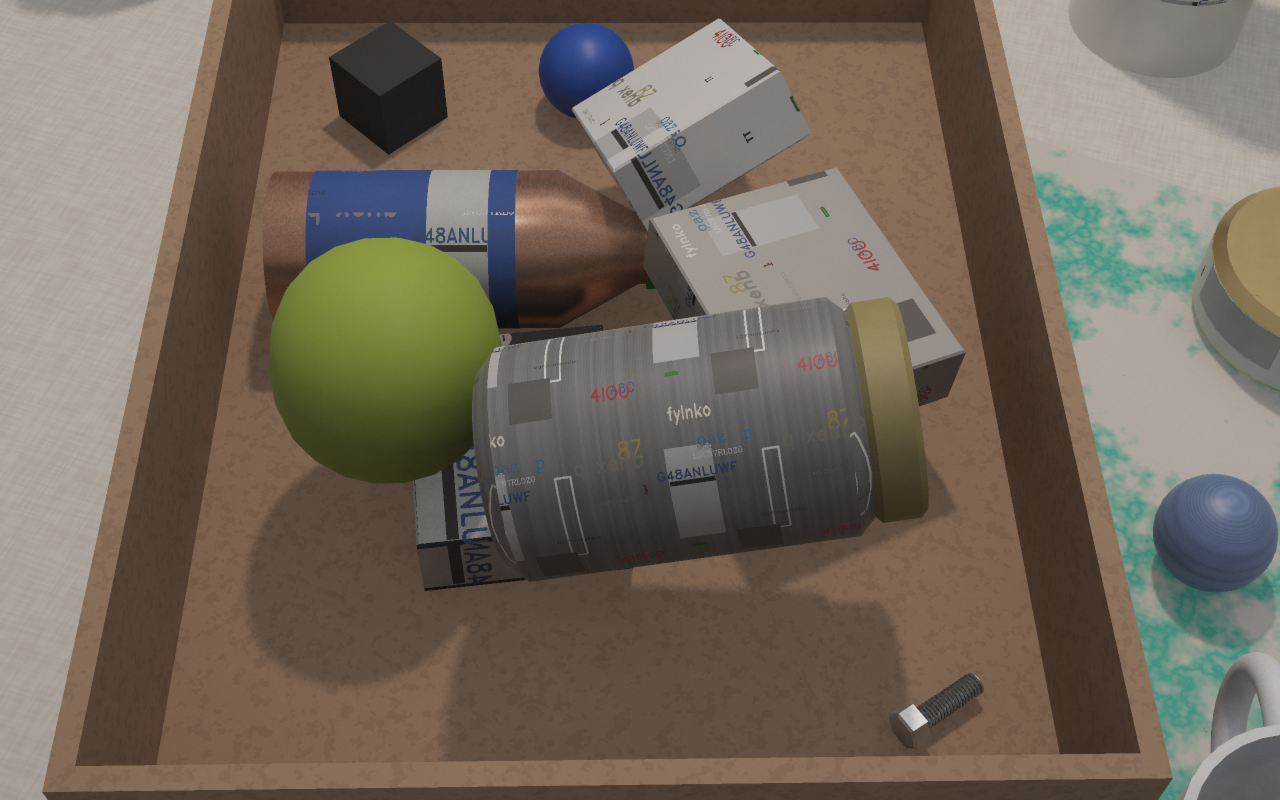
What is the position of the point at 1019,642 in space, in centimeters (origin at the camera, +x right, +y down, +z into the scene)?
(12.6, 8.1, 53.3)

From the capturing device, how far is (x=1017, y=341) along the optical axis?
21.96 inches

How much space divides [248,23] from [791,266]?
251 mm

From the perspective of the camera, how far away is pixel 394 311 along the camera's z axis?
47.9 cm

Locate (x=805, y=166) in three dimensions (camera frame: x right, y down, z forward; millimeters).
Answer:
(69, -97, 665)

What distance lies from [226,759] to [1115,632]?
0.899 ft

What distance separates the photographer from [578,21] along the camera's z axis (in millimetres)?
717

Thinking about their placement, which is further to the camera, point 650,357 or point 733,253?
point 733,253

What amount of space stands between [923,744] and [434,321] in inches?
7.95

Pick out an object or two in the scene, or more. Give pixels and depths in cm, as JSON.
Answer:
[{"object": "box", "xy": [691, 121], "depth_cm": 56.0}, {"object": "bottle", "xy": [474, 217], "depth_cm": 56.7}]

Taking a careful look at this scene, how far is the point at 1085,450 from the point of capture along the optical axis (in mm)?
492

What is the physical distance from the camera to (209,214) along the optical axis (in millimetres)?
576

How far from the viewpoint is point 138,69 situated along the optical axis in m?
0.699

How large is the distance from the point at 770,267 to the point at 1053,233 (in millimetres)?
160

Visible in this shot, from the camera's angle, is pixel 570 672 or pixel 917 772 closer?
pixel 917 772

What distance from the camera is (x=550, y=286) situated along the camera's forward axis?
22.49 inches

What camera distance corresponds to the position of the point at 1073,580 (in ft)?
1.618

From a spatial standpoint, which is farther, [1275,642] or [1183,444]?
[1183,444]
